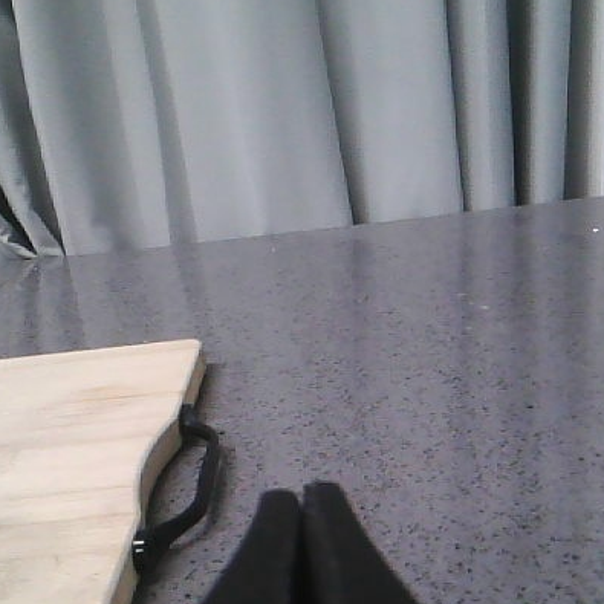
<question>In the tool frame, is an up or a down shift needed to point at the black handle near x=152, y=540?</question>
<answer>down</answer>
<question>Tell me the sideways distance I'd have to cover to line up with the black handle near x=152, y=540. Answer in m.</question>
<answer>left: 0.055 m</answer>
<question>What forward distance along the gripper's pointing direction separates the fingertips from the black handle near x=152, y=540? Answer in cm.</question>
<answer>12.9 cm</answer>
